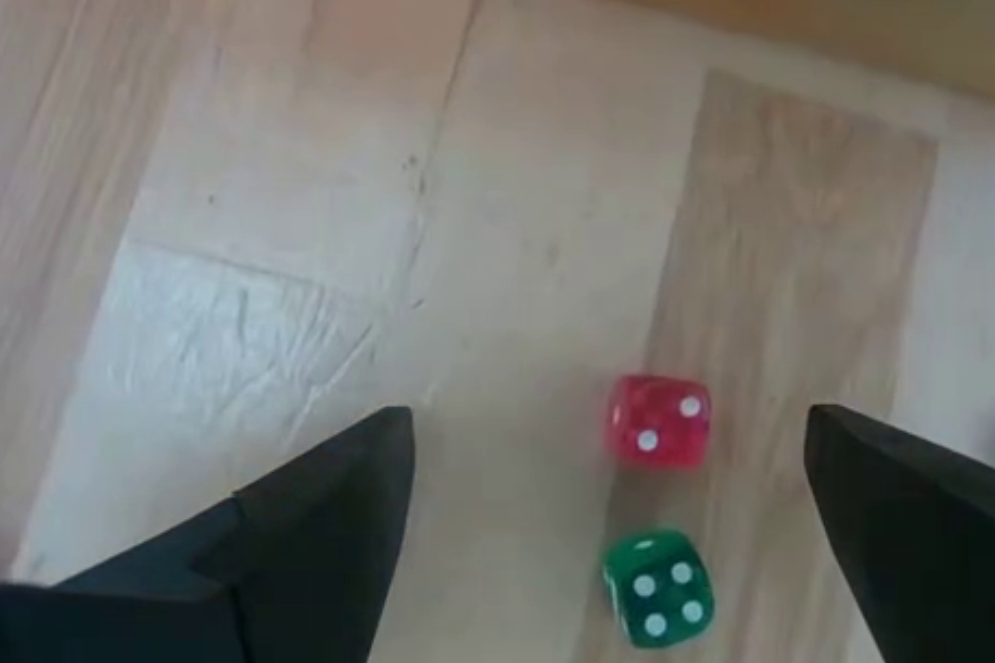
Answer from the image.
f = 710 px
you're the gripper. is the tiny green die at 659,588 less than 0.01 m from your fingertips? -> no
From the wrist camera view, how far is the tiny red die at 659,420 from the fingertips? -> 6 mm
